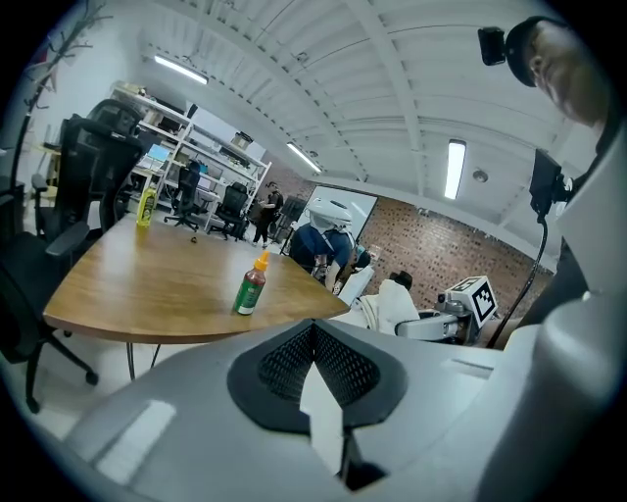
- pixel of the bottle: [252, 287]
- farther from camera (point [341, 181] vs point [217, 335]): point [341, 181]
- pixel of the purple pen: no purple pen visible
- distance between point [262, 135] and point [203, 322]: 4.64 m
